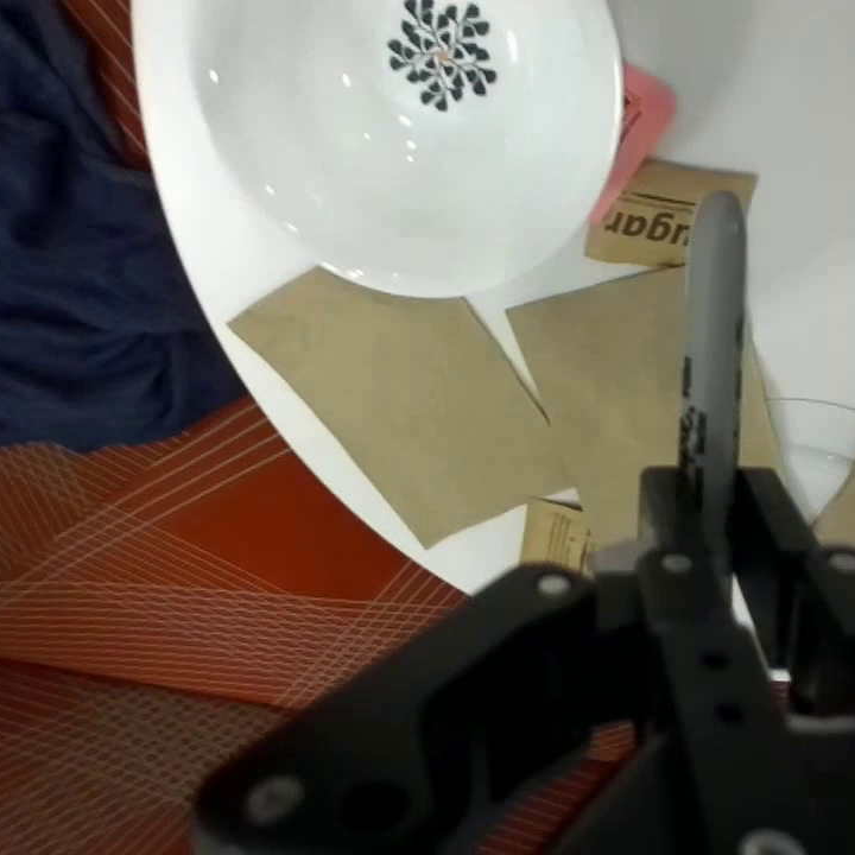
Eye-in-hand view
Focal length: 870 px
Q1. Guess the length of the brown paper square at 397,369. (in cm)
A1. I'd put the brown paper square at 397,369 at 16.3 cm.

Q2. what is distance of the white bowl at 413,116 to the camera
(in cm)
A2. The camera is 35.8 cm from the white bowl at 413,116.

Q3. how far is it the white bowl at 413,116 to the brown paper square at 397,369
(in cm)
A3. approx 12.6 cm

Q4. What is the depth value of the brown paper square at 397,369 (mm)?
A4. The depth is 433 mm.

